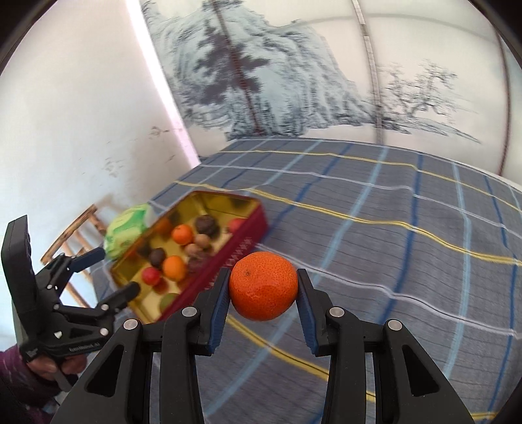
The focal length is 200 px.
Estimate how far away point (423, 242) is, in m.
0.211
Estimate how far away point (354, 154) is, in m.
0.456
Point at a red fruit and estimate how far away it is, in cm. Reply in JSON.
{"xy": [151, 276], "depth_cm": 26.9}
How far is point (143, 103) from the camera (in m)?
0.843
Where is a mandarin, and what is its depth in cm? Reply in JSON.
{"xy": [263, 280], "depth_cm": 9.8}
